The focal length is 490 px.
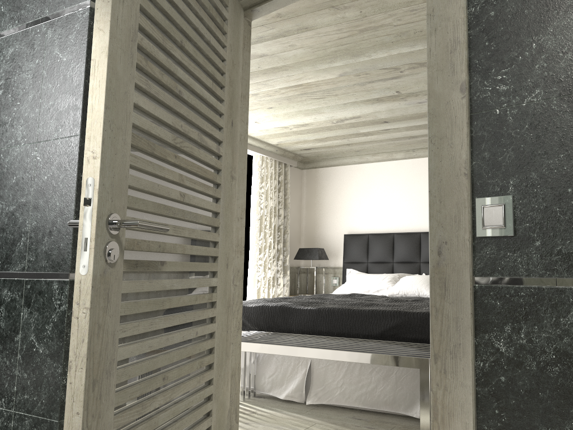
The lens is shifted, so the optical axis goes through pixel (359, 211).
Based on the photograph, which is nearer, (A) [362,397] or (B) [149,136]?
(B) [149,136]

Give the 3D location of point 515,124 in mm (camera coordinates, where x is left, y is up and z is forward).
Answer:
(-502, 279, 1574)

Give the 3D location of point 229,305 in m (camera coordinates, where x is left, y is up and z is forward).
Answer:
(0.62, -0.45, 2.31)

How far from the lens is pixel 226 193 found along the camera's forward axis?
2.29 metres

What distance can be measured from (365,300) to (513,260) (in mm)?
3489

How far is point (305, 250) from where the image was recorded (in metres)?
7.16

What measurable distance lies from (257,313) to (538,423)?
3.28m

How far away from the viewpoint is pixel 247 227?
6730 millimetres

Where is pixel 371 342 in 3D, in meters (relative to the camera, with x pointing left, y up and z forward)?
(-0.08, -0.98, 3.64)

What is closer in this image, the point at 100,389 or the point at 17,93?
the point at 100,389

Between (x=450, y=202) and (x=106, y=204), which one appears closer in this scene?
(x=106, y=204)

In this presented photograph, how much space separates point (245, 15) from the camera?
101 inches

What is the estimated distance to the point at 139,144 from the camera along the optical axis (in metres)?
1.56

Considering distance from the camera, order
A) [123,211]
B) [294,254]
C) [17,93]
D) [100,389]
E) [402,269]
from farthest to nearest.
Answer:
[294,254], [402,269], [17,93], [123,211], [100,389]

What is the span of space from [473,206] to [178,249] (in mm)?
1080

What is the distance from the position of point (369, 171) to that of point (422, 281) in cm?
220

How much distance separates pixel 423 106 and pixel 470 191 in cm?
360

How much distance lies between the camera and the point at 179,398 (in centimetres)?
186

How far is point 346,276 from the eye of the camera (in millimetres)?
7118

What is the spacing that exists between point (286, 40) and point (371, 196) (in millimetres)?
3835

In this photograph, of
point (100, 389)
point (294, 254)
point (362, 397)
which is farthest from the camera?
point (294, 254)

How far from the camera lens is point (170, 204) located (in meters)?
1.80

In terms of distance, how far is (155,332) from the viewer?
1692 mm
